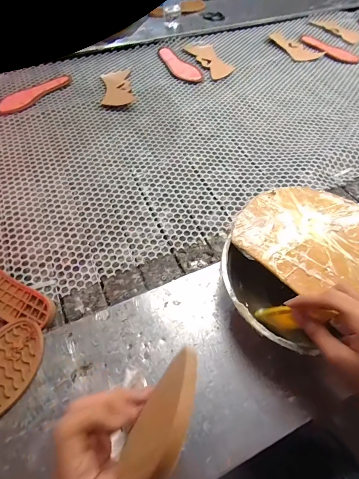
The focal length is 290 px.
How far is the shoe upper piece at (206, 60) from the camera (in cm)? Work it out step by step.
Edges: (189, 44), (223, 78)
Physical span ≈ 15.4 cm
Span in pixels = sqrt((223 - 189)^2 + (78 - 44)^2) = 48 px
Distance = focal length * physical span / span in pixels = 290 * 15.4 / 48 = 93.0 cm
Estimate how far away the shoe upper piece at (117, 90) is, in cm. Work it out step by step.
Edges: (117, 71), (117, 106)
Physical span ≈ 10.0 cm
Span in pixels = 106 - 71 = 35 px
Distance = focal length * physical span / span in pixels = 290 * 10.0 / 35 = 82.9 cm
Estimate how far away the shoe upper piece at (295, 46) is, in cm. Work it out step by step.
Edges: (268, 36), (318, 59)
Physical span ≈ 18.3 cm
Span in pixels = sqrt((318 - 268)^2 + (59 - 36)^2) = 55 px
Distance = focal length * physical span / span in pixels = 290 * 18.3 / 55 = 96.5 cm
